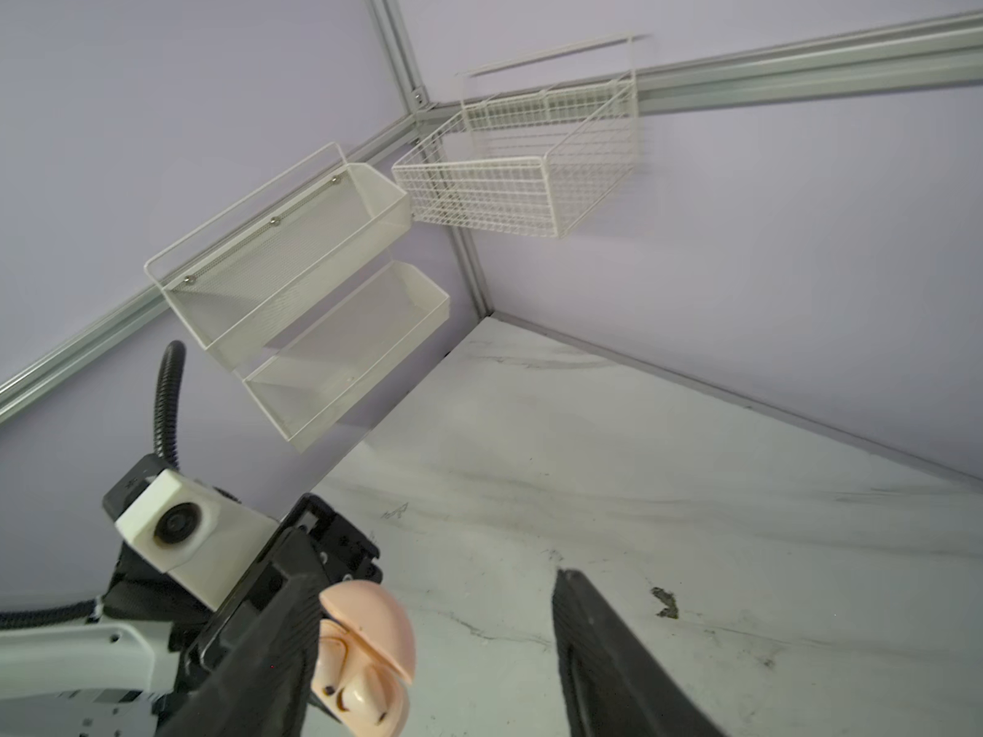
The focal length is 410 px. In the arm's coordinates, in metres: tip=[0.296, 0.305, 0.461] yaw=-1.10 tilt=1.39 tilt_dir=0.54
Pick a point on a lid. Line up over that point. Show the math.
Lid: pixel (379, 624)
Going straight down, the gripper lands: below the picture
Offset right in the picture ≈ -0.043 m
Offset up in the picture ≈ 0.021 m
Picture right, in the arm's axes = (cos(yaw), sin(yaw)) = (cos(-1.10), sin(-1.10)) = (0.454, -0.891)
Picture up, in the arm's axes = (-sin(yaw), cos(yaw)) = (0.891, 0.454)
Move = offset right × picture right + offset up × picture up = -0.043 × (0.454, -0.891) + 0.021 × (0.891, 0.454) = (-0.001, 0.048) m
Target = tip + move = (0.296, 0.305) + (-0.001, 0.048) = (0.295, 0.353) m
Distance to move = √((-0.001)² + 0.048²) = 0.048 m
Lined up to begin with (within 0.02 m)? 0.048 ≥ 0.02, so no
